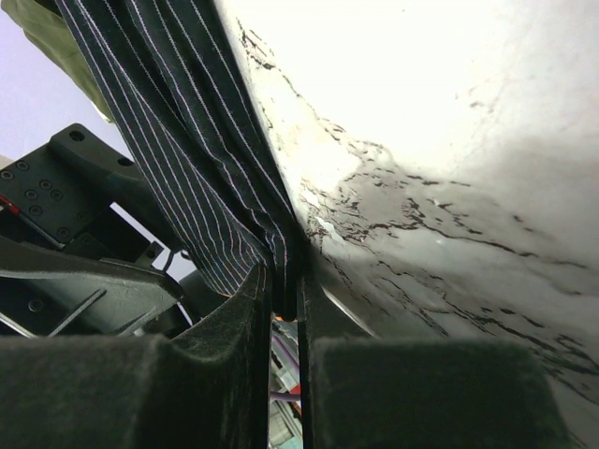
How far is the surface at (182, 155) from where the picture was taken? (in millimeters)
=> around 132mm
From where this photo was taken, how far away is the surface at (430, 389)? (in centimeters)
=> around 3.0cm
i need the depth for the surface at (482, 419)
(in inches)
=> around 1.1in
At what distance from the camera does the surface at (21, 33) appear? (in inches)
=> around 22.5in
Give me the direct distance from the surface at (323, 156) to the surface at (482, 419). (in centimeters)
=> around 6.3cm
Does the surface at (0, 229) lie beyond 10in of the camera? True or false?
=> false
